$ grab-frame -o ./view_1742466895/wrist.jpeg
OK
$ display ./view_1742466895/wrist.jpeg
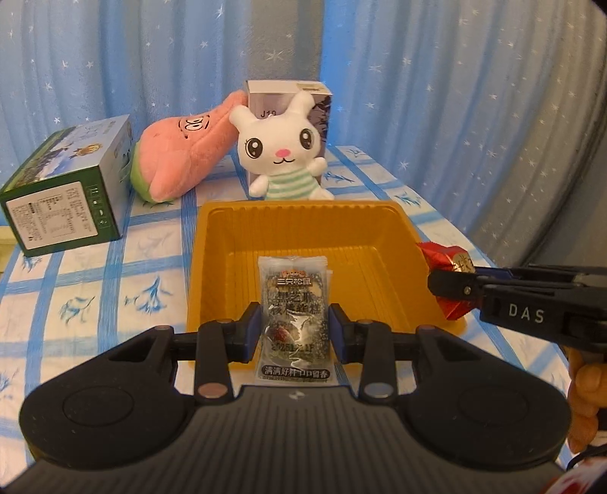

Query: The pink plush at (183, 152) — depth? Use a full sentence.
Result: Looking through the camera, the pink plush at (183, 152) is about 40.0 cm away.
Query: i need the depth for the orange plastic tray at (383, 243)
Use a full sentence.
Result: The camera depth at the orange plastic tray at (383, 243) is 39.0 cm.
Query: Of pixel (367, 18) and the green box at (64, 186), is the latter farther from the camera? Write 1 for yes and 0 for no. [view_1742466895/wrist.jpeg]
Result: 0
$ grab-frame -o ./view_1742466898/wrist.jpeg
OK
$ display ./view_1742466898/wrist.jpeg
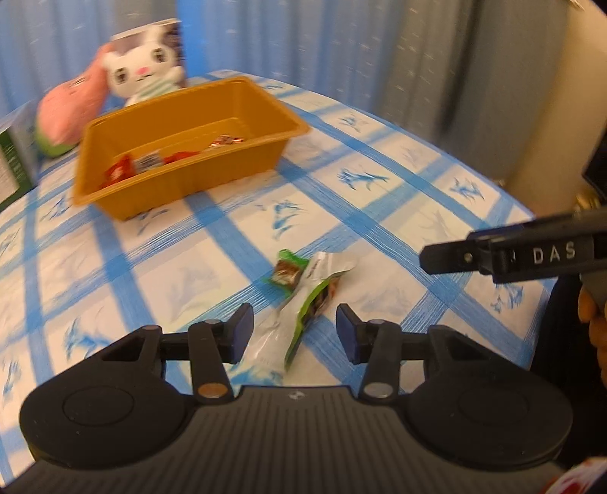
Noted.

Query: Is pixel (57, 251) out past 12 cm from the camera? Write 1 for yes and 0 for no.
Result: 1
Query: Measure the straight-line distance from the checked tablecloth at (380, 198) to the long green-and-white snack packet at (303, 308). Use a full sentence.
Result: The estimated distance from the long green-and-white snack packet at (303, 308) to the checked tablecloth at (380, 198) is 18.1 cm.
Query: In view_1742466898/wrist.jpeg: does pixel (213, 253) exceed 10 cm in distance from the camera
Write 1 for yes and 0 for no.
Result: 1
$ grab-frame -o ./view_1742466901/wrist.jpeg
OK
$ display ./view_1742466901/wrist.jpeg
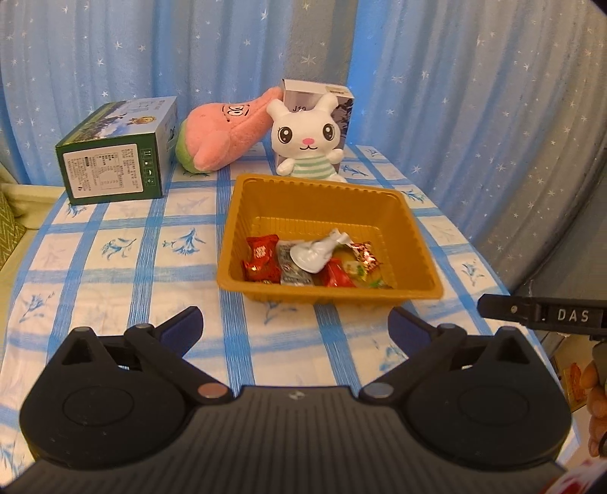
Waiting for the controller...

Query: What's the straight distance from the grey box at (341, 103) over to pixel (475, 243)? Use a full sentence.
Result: Measured point to point, the grey box at (341, 103) and pixel (475, 243) are 94.9 cm apart.
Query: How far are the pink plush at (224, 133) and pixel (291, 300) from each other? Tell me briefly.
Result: The pink plush at (224, 133) and pixel (291, 300) are 33.0 cm apart.
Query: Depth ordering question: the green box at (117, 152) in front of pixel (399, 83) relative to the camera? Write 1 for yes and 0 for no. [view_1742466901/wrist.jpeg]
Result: 1
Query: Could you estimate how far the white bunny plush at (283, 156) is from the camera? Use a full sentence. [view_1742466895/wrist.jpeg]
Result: The white bunny plush at (283, 156) sits 37.8 cm from the camera.
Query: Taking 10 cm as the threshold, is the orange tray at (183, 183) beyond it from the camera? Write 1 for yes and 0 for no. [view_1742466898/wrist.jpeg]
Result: 1
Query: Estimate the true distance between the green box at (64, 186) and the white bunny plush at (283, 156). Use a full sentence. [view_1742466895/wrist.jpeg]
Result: The distance separating the green box at (64, 186) and the white bunny plush at (283, 156) is roughly 31.5 cm.
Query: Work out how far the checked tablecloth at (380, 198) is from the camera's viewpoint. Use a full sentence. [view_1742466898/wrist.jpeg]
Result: Along the camera's viewing axis, the checked tablecloth at (380, 198) is 31.8 cm out.
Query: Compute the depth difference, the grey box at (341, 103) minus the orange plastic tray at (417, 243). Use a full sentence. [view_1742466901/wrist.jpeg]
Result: The grey box at (341, 103) sits deeper in the scene than the orange plastic tray at (417, 243), by 11.3 cm.
